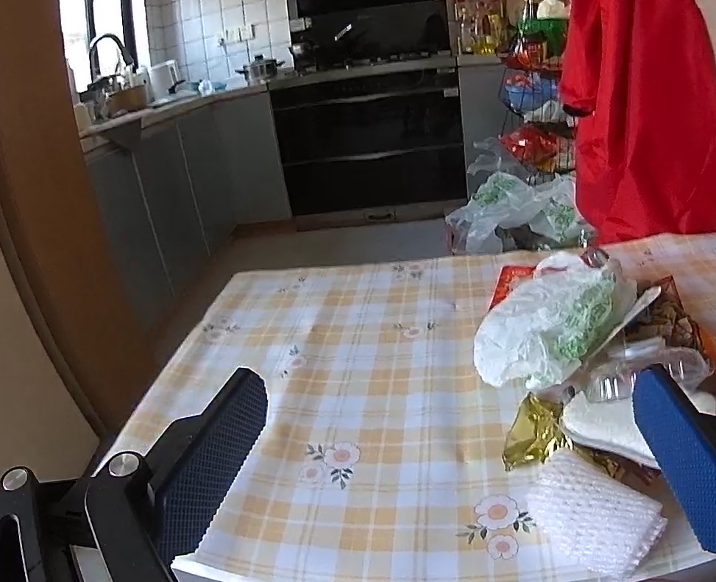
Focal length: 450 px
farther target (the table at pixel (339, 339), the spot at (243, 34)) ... the spot at (243, 34)
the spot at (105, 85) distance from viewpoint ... 1.8 m
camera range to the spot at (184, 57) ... 2.5 m
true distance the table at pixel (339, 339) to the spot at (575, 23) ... 0.7 m
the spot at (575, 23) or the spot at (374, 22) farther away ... the spot at (374, 22)
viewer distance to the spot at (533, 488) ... 0.3 m
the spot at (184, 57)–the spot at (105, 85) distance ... 0.8 m
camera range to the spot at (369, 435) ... 0.5 m
